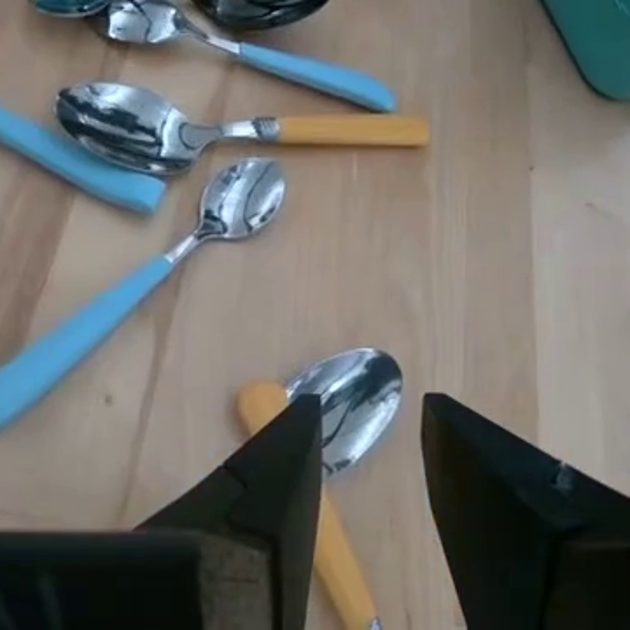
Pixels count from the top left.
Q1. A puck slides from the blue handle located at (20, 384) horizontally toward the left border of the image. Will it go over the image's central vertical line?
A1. No

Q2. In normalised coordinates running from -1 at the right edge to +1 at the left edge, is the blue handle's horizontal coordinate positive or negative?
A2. Positive

